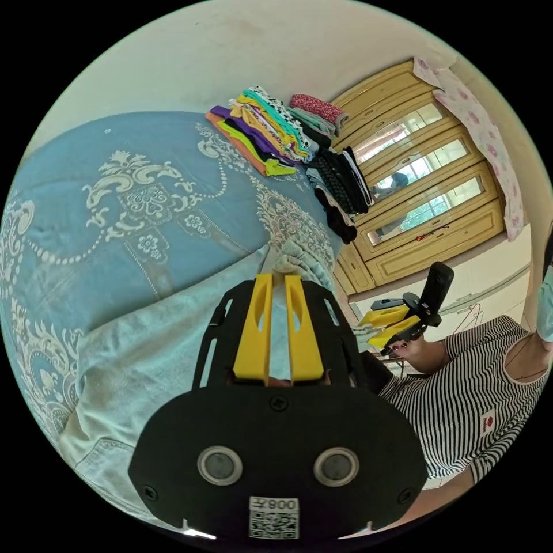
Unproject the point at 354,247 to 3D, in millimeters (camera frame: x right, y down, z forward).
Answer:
(823, -376, 1612)

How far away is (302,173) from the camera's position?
90.7cm

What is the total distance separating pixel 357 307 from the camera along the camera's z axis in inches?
76.07

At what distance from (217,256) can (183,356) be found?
0.213m

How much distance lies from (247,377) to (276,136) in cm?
71.8

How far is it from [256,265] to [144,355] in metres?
0.291

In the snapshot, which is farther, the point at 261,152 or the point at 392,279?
the point at 392,279

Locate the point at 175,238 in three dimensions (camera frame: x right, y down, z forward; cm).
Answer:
(-20.8, -8.8, 28.2)

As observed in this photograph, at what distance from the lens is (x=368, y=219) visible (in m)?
1.388

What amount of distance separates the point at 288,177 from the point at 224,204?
1.689 ft

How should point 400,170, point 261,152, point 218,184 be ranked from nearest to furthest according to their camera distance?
point 218,184, point 261,152, point 400,170

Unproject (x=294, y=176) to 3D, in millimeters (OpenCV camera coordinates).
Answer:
(92, -594, 796)

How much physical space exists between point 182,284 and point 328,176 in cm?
95.2

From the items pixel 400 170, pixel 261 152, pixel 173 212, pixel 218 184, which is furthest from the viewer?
pixel 400 170

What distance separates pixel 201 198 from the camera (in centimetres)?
35.4

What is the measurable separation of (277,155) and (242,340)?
2.265 feet

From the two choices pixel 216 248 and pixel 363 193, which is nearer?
pixel 216 248

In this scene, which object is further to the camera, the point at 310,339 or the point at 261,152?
the point at 261,152

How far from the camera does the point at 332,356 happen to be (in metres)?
0.067

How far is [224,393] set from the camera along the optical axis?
0.049 m

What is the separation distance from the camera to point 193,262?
295 millimetres

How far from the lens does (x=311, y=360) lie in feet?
0.219

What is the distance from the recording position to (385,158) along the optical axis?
971 millimetres
